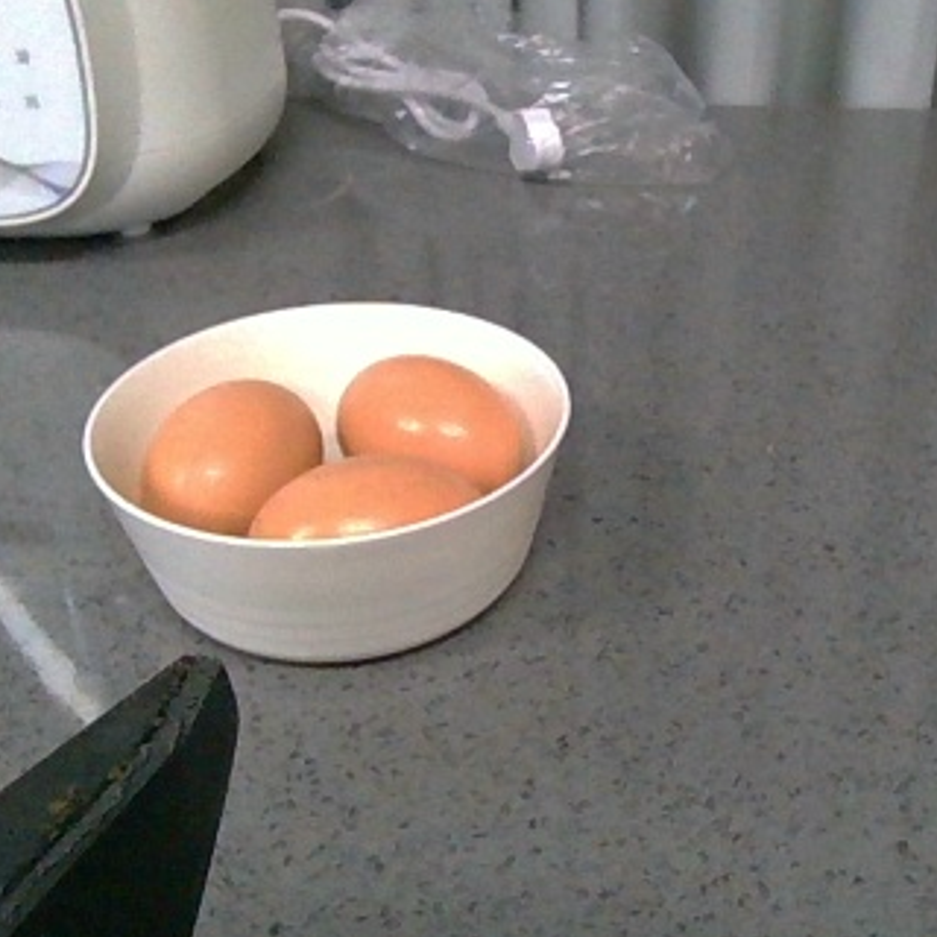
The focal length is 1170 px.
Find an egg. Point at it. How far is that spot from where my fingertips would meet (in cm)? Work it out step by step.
Where the fingertips would meet: at (685, 695), depth ≈ 10.0 cm
Egg: at (411, 405), depth ≈ 30.7 cm
Forward = object depth - fingertip depth = 30.7 - 10.0 = 20.7 cm
Right of the fingertips ≈ -5.6 cm
Down from the fingertips ≈ -3.0 cm
Total distance = √(forward² + right² + down²) = √(20.7² + (-5.6)² + (-3.0)²) = 21.7 cm
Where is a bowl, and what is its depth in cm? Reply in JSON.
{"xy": [361, 595], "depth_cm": 25.8}
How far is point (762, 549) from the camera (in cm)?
32.3
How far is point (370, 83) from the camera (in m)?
0.653
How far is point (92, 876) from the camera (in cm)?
7.8
